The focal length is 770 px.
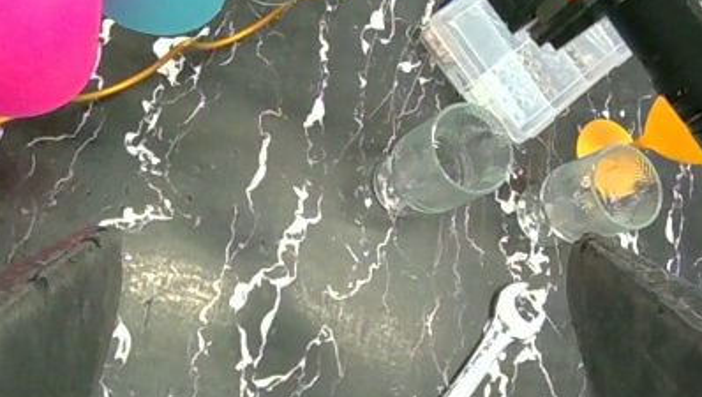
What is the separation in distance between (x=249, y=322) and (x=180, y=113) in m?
0.166

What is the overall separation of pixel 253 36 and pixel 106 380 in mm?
287

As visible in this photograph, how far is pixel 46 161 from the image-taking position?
54.1cm

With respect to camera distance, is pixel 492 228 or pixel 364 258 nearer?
pixel 364 258

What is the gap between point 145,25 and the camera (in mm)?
399

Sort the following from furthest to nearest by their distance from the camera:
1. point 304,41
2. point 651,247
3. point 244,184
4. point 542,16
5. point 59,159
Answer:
point 651,247, point 304,41, point 244,184, point 59,159, point 542,16

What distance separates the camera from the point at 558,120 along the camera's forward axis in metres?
0.722

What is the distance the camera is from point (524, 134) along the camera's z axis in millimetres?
652

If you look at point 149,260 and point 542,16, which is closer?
point 542,16

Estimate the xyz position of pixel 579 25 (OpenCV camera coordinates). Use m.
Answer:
(0.088, -0.067, 0.290)

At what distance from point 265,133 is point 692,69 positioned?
1.261 ft

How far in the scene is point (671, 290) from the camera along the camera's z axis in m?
0.110

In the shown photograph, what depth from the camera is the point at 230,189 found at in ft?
1.926

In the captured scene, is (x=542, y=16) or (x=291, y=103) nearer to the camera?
(x=542, y=16)

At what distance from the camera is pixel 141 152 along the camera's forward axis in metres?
0.568

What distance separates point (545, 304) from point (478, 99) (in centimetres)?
18.8

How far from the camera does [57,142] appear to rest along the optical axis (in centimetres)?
54.7

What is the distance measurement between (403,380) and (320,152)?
0.629ft

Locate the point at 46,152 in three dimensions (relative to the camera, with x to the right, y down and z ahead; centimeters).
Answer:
(-21.7, -3.3, 54.3)

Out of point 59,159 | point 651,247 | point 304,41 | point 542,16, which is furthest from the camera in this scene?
point 651,247

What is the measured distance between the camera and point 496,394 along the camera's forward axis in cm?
63.3

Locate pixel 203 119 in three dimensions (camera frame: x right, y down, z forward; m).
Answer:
(-0.114, -0.062, 0.591)

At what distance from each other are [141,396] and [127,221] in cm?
12.2
